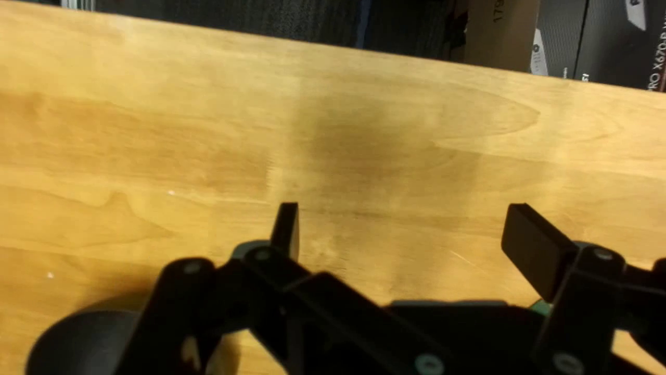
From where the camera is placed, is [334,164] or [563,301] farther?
[334,164]

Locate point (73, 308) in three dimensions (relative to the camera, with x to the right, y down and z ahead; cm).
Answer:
(-26.2, 12.0, 38.3)

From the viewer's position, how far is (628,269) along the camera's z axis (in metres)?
0.119

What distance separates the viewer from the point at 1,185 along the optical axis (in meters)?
0.352

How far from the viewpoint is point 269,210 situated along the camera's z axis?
35.5cm

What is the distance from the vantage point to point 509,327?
89 millimetres

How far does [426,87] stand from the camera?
32.5 centimetres

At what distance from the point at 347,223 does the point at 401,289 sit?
0.281 ft

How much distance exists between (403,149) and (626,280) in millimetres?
236

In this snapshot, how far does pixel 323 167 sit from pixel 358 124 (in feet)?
0.160

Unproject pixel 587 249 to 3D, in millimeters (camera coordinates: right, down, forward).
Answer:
(80, 19, 121)

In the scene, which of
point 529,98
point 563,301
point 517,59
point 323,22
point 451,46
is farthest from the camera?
point 323,22

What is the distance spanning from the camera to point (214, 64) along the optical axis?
12.88 inches

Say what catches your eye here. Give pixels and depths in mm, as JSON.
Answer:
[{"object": "bowl", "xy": [83, 341], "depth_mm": 316}]

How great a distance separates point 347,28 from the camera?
3.659 feet

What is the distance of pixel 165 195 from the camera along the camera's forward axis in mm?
353

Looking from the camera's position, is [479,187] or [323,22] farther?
[323,22]

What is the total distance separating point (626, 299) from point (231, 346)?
36.0 centimetres
